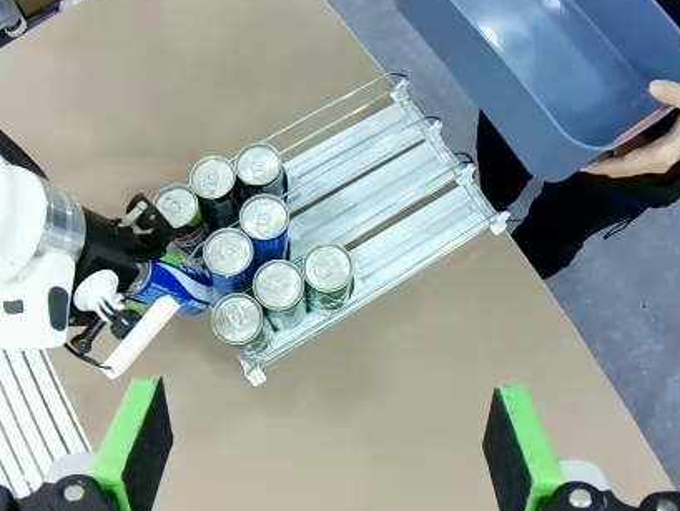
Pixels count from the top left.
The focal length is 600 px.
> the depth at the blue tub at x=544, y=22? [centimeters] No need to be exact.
58cm.
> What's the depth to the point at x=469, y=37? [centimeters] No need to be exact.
49cm.
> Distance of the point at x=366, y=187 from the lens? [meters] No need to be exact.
0.77m.
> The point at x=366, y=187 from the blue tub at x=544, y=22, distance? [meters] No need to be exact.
0.31m.
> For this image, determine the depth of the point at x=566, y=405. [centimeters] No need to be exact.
70cm.
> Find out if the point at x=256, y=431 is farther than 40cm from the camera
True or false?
True.
